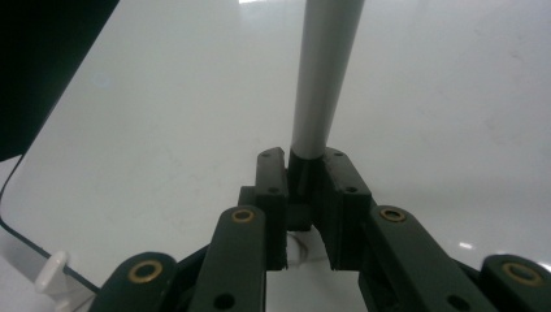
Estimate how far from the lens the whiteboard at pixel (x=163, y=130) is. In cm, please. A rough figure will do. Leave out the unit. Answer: 18
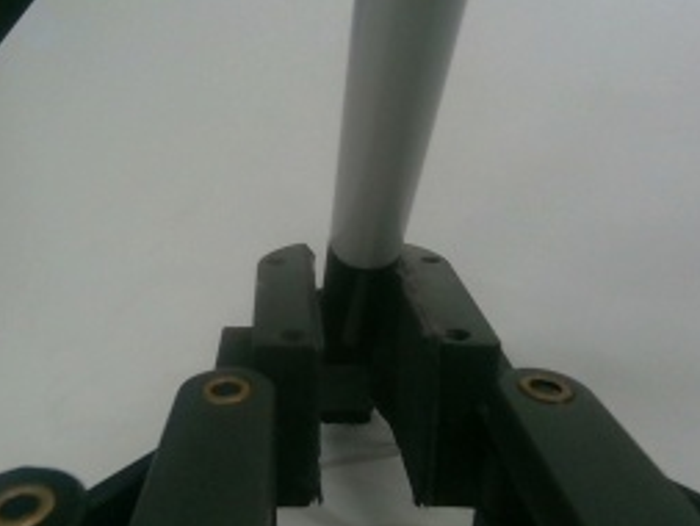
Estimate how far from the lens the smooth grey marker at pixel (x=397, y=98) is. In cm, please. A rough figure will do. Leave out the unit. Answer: 7
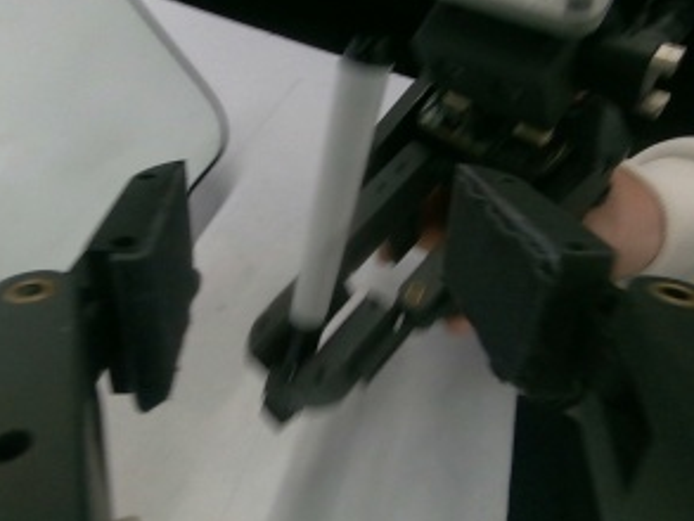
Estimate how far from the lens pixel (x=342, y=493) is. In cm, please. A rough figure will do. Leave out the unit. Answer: 22
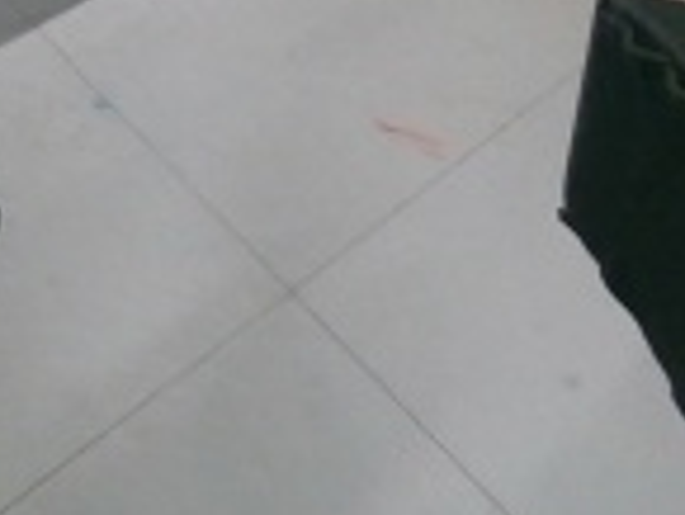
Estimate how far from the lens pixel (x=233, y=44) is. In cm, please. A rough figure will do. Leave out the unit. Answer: 20
